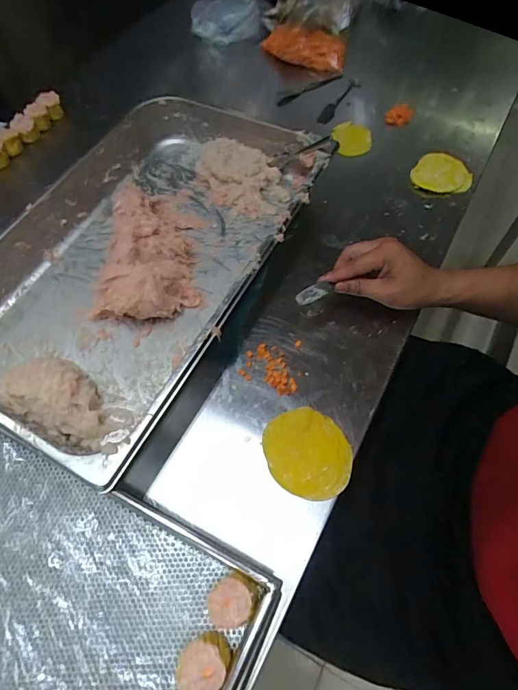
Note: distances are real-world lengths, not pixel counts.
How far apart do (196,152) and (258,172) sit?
0.117 meters

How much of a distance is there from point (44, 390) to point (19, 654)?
0.765ft

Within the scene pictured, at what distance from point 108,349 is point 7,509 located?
198 millimetres

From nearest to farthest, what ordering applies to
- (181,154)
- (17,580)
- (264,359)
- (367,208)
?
(17,580), (264,359), (367,208), (181,154)

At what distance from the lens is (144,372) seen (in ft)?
1.575

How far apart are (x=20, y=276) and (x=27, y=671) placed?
0.440 meters

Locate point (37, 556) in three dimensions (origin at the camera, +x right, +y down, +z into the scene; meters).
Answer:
(-0.207, 0.198, 0.370)

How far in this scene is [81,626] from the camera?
1.139 ft

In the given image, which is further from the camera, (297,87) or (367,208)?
(297,87)

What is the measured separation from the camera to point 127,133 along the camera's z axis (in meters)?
0.608

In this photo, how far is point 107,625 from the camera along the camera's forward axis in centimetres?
34.8

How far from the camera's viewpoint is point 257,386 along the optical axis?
18.46 inches

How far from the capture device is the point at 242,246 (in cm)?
56.1

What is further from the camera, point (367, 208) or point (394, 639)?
point (367, 208)

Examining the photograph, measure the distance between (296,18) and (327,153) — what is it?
0.514 meters

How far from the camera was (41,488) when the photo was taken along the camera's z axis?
39.1 centimetres

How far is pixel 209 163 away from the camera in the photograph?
2.015ft

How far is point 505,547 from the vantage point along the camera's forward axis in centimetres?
30.2

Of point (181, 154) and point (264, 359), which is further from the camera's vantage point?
point (181, 154)

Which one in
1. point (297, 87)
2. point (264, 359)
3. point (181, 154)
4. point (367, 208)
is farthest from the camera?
point (297, 87)

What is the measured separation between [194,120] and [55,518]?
0.606 meters

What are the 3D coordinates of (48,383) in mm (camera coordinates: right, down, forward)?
(-226, 42, 426)

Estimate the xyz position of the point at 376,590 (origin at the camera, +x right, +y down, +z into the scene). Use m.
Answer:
(0.124, 0.260, 0.419)
